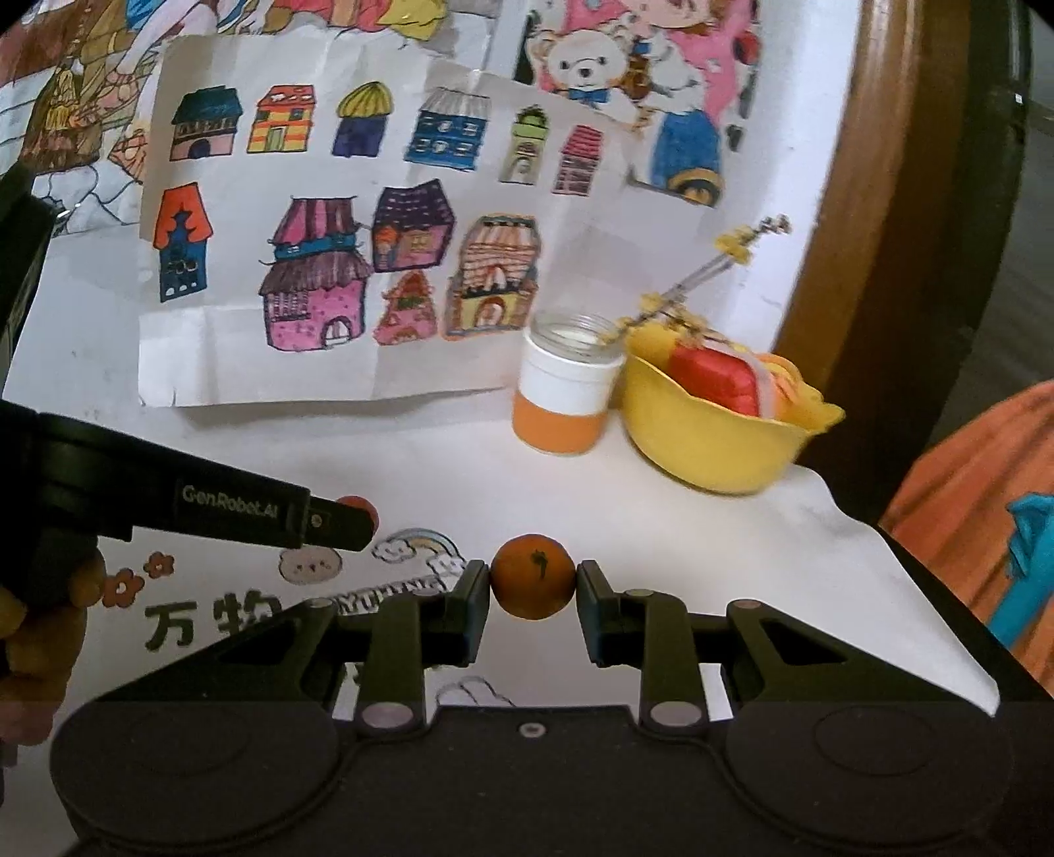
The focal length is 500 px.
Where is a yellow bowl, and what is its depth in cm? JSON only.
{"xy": [722, 450], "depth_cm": 36.5}
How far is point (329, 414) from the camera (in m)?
0.37
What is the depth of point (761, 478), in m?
0.39
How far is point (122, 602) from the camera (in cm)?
19.7
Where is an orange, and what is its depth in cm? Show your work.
Location: (532, 569)
Edges: (532, 534), (532, 619)
Apparent size = 619 - 534 = 85 px
Actual size: about 2.6 cm
Depth = focal length * actual size / apparent size = 500 * 2.6 / 85 = 15.3 cm
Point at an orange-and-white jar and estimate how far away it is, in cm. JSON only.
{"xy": [572, 355], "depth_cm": 36.3}
